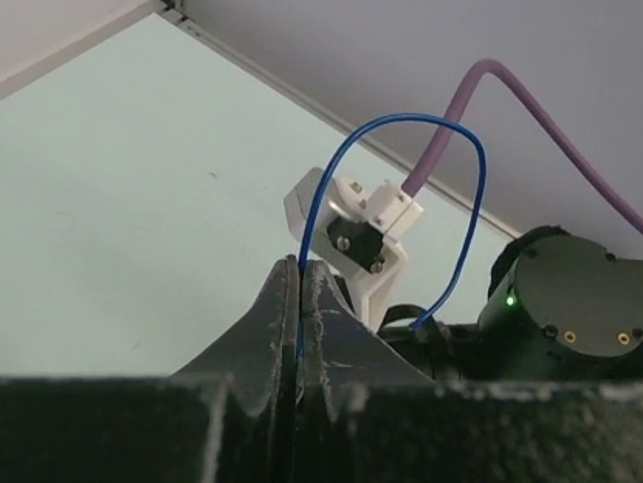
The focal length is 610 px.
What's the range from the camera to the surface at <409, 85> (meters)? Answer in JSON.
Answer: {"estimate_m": 0.78}
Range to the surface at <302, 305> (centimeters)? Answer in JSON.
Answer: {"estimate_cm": 11}
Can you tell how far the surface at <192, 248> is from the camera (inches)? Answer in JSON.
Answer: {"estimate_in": 24}
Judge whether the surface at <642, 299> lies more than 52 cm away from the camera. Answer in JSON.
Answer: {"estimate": false}
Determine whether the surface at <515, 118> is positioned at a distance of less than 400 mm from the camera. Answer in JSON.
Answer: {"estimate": false}
